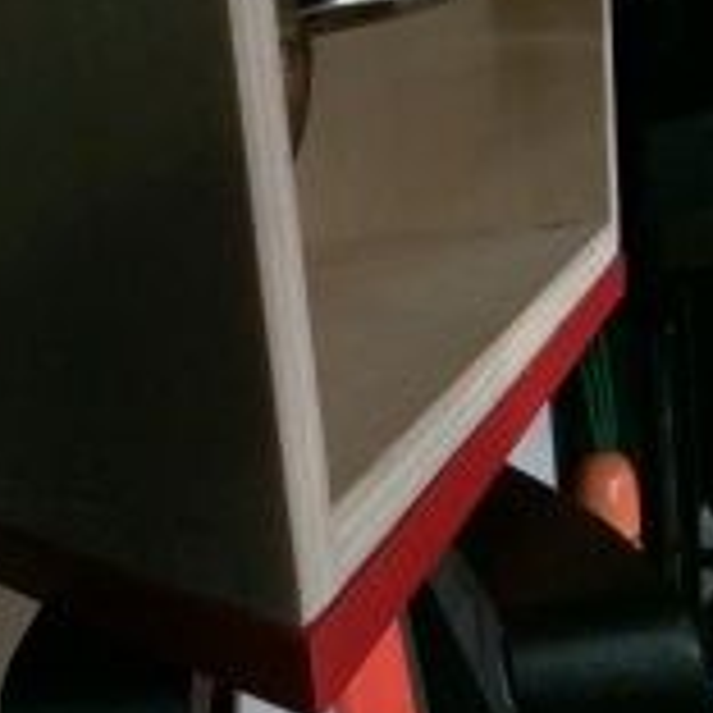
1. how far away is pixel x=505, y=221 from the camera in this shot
~12.6cm
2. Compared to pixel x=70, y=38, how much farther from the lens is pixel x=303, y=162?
~8.3cm
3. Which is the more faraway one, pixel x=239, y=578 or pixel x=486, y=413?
pixel x=486, y=413
